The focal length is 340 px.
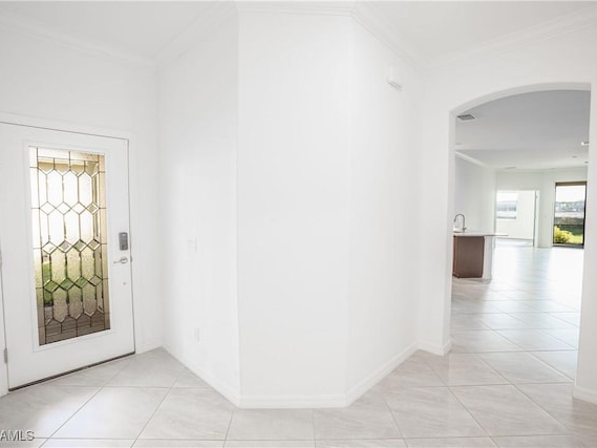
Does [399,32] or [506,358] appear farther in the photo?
[506,358]

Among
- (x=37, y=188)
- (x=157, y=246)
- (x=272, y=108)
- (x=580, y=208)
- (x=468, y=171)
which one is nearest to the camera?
(x=272, y=108)

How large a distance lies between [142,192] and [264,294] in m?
1.85

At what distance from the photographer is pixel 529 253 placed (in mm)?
10954

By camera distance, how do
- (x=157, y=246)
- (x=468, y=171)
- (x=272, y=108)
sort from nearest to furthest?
1. (x=272, y=108)
2. (x=157, y=246)
3. (x=468, y=171)

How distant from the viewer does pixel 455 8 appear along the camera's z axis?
2.53 meters

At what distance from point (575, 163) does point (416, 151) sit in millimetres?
10752

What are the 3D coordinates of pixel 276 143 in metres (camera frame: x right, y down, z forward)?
(-0.16, -0.58, 2.42)

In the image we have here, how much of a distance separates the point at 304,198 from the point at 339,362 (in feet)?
4.11

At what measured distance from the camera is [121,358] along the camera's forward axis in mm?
3343

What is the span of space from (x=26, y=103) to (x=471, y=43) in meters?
3.84

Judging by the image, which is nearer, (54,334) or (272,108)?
(272,108)

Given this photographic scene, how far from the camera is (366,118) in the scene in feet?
8.67

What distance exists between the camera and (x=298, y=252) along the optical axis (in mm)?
2475

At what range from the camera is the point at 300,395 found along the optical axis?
2.54 meters

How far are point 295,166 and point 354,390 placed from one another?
5.86ft

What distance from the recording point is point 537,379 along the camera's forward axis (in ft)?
9.69

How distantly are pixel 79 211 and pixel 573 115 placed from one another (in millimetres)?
6944

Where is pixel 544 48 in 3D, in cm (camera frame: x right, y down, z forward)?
(202, -144, 279)

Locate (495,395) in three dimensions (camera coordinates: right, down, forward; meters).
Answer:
(1.57, 1.37, 2.71)

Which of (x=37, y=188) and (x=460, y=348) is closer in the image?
(x=37, y=188)

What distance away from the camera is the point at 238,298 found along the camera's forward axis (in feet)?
8.17

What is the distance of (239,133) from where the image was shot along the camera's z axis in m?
2.40
